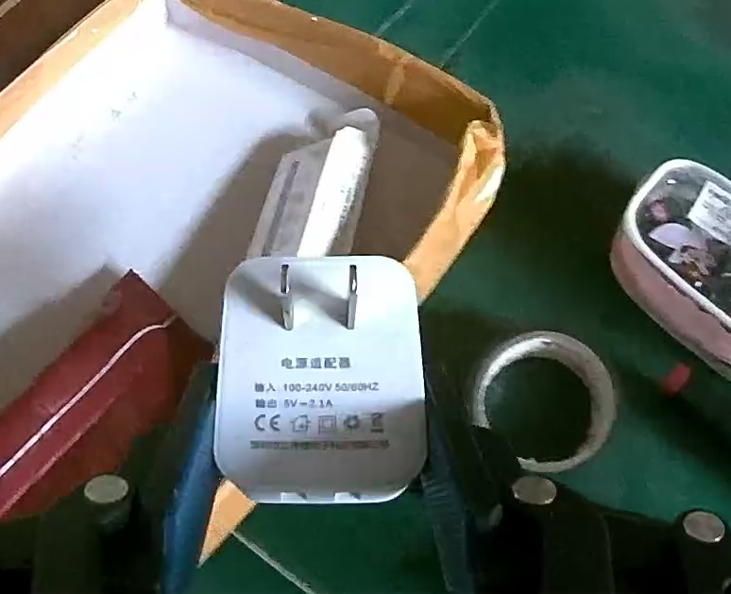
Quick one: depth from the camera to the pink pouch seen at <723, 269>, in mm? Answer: 191 mm
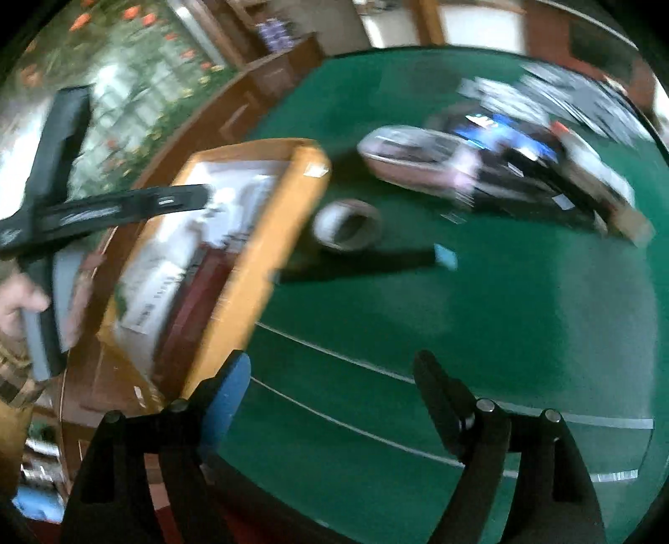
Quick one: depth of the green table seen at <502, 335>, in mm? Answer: 143 mm
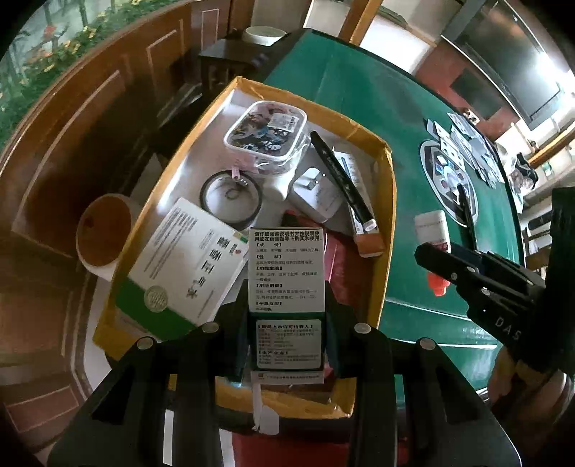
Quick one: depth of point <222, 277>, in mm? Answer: 149 mm
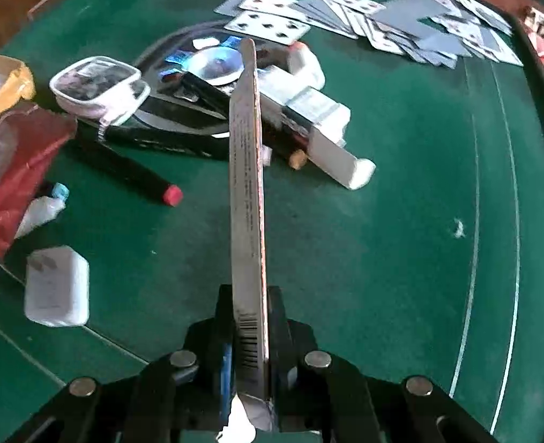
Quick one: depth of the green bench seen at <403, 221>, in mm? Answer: 225 mm
